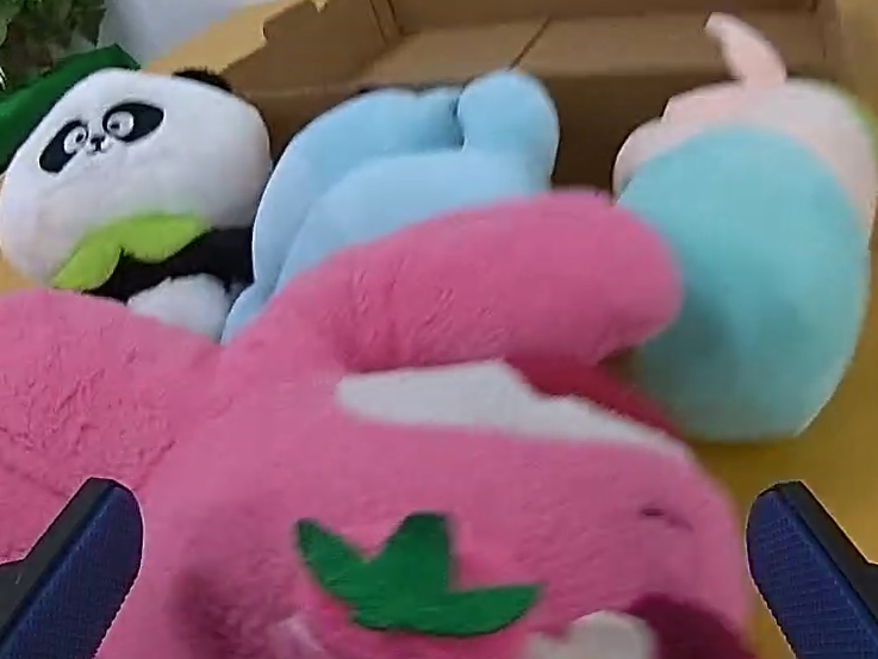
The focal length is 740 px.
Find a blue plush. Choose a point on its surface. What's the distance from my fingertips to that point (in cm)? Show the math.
Where the fingertips would meet: at (457, 473), depth ≈ 12.9 cm
Blue plush: at (385, 162), depth ≈ 28.8 cm
Forward = object depth − fingertip depth = 28.8 − 12.9 = 15.9 cm
Right of the fingertips ≈ -2.7 cm
Down from the fingertips ≈ -7.9 cm
Straight-line distance = √(forward² + right² + down²) = √(15.9² + (-2.7)² + (-7.9)²) = 18.0 cm
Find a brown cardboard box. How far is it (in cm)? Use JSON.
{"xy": [604, 22], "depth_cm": 69.1}
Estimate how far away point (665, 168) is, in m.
0.234
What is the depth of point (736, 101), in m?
0.275
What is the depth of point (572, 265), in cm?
18.7
